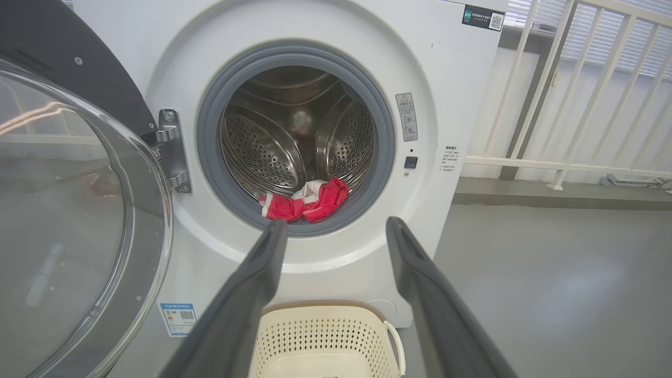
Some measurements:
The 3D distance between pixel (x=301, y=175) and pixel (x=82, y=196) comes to 0.570 metres.
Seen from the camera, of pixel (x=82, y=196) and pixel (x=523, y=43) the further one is pixel (x=523, y=43).
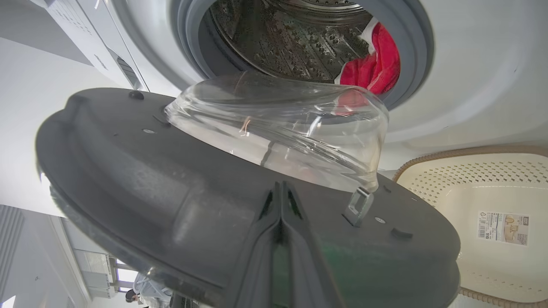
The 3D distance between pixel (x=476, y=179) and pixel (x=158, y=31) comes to 0.627 metres.
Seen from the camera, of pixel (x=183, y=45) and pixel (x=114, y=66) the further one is pixel (x=114, y=66).
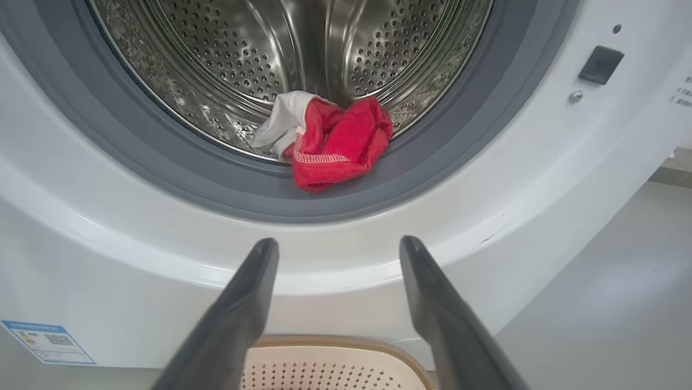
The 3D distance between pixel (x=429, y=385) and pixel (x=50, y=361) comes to 0.450 metres.
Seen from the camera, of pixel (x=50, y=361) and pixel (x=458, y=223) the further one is pixel (x=50, y=361).
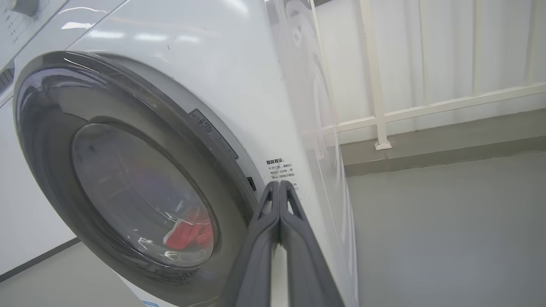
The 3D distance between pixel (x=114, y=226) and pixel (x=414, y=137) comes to 1.222 metres.
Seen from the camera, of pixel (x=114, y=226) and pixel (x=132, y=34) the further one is pixel (x=114, y=226).
